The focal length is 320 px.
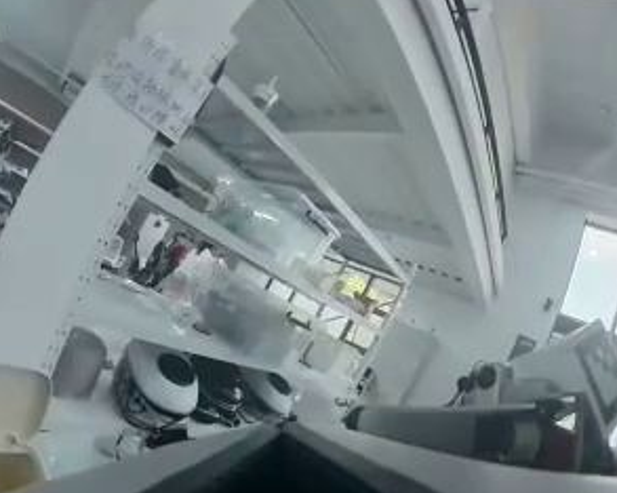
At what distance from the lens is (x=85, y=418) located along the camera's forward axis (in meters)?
0.893

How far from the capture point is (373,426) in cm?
15.4

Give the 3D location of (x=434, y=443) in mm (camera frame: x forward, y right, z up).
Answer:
(148, 70, -103)

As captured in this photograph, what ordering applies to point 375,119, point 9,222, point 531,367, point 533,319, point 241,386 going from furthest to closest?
point 533,319, point 375,119, point 241,386, point 9,222, point 531,367

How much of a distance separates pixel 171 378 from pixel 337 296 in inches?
39.46

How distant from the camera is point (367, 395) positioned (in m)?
4.448

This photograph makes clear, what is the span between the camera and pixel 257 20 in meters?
1.986

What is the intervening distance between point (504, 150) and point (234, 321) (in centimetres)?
452.3

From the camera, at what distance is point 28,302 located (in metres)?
0.625

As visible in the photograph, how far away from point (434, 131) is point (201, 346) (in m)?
1.782

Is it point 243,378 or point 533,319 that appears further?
point 533,319

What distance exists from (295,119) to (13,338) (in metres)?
3.014

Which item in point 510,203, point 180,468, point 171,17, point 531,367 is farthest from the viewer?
point 510,203

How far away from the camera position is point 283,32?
2027mm

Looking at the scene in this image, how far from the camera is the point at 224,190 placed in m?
1.695

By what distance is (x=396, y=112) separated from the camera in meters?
1.899

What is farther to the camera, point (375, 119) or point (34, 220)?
point (375, 119)

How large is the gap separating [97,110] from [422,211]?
3.539 m

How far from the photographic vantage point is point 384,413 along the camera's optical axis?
15.7 cm

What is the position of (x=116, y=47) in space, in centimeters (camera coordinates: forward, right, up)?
(64.9, -46.4, 51.4)

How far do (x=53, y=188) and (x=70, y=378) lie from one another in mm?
757

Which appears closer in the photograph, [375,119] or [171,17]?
[171,17]

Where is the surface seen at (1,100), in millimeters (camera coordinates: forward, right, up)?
(3562, -4852, 2524)
